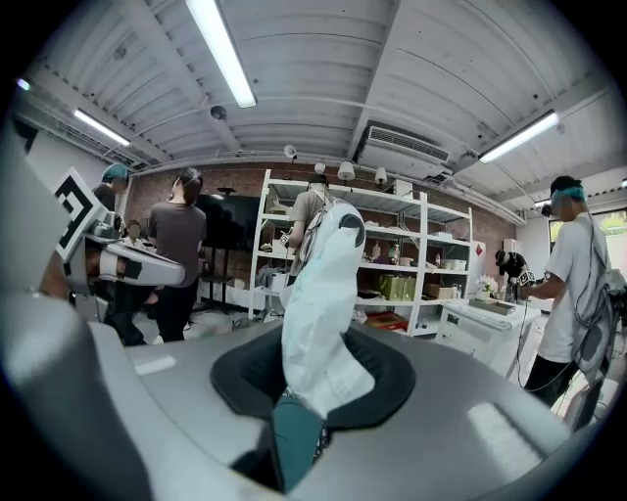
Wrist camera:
Where along the depth axis is pixel (230, 272), counting from the camera? Reply in plain English.
About 7.1 feet.

Checking: how far is pixel (283, 139) from my camera right now? Reply in plain English.
Roughly 6.8 feet.

Could you estimate how far pixel (215, 255) is from the camera? Reply in plain English.
Around 6.9 feet.

Pixel (287, 270) further away than pixel (312, 132)?
Nope.

depth from camera for pixel (426, 310)
Reply in plain English.
That's 6.8 feet.

